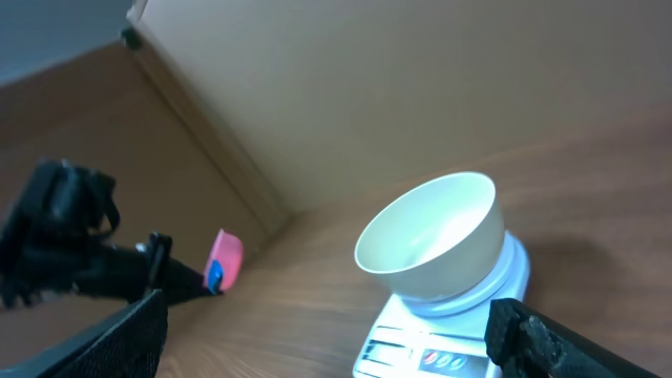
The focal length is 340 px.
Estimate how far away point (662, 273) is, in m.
0.28
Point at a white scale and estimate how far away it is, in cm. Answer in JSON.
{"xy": [425, 342], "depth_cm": 33.3}
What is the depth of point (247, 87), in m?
0.94
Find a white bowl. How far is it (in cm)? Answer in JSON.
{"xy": [431, 240], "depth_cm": 43.5}
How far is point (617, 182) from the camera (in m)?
0.39
